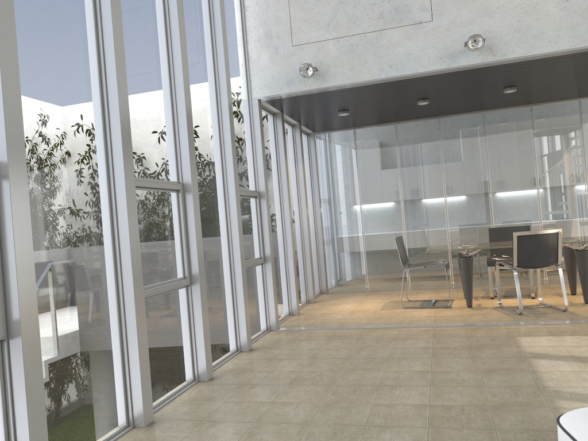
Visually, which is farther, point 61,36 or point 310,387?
point 310,387

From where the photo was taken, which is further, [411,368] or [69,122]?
[411,368]

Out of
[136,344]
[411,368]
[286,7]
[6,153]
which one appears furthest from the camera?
[286,7]

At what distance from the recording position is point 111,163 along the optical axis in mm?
3257

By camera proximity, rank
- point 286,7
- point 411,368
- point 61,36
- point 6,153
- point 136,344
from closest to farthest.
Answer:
1. point 6,153
2. point 61,36
3. point 136,344
4. point 411,368
5. point 286,7

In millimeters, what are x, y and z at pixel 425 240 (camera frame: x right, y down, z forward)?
(2089, 323, 8072)

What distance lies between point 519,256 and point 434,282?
2.47m

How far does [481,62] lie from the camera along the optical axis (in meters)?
5.22

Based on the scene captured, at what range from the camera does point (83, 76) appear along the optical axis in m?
3.11

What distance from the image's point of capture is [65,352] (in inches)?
109

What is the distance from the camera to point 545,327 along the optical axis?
16.3 feet

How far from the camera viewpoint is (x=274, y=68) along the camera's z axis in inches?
229

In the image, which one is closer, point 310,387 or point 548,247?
point 310,387

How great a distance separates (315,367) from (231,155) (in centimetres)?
216

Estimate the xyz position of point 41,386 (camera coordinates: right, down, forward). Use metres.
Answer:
(-1.21, 0.80, 2.45)

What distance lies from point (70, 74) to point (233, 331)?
113 inches

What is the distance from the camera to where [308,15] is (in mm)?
5708

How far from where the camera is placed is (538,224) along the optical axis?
760cm

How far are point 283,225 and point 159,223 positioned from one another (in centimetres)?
308

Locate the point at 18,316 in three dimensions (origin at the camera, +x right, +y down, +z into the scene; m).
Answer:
(-1.28, 0.44, 2.36)

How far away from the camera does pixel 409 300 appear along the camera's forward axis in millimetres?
7100

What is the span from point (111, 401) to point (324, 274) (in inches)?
222

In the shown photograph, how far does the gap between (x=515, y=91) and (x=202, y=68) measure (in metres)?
4.03
